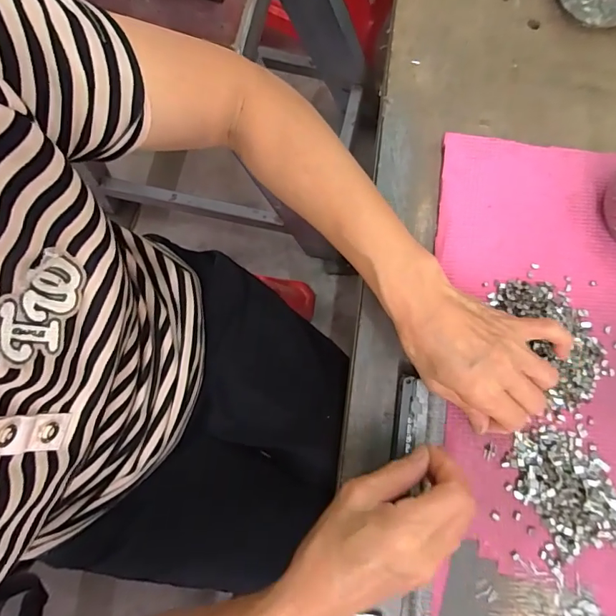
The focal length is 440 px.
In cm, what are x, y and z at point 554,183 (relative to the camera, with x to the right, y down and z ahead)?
(22.2, -11.2, 36.5)

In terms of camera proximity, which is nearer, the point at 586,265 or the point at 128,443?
the point at 586,265

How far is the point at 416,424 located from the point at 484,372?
0.079 m

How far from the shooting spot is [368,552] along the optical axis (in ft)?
0.876

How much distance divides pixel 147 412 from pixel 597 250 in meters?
0.432

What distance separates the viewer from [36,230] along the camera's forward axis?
0.240m

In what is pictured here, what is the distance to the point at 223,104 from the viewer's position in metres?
0.297

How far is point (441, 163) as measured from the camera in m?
0.381

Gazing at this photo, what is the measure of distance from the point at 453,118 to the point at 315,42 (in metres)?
0.580

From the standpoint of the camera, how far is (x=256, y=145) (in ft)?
1.029

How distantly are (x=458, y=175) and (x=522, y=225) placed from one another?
0.072 metres

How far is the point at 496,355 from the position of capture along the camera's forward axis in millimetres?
292

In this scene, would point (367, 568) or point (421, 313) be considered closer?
point (367, 568)

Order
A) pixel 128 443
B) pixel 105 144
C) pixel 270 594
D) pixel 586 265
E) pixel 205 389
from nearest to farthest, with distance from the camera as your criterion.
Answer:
pixel 105 144, pixel 270 594, pixel 586 265, pixel 128 443, pixel 205 389

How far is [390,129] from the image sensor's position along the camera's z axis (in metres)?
0.392

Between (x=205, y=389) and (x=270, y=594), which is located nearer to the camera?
(x=270, y=594)

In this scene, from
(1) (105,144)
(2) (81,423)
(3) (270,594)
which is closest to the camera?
(1) (105,144)

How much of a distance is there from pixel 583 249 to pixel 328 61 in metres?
0.735

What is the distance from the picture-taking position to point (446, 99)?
0.391 metres

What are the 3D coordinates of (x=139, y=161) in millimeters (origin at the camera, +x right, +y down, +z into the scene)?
(-473, -424, 1271)

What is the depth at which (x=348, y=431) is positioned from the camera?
1.238 ft

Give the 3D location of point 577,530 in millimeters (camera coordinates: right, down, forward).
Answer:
(209, 170, 337)

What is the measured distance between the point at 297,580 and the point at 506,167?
1.154 feet
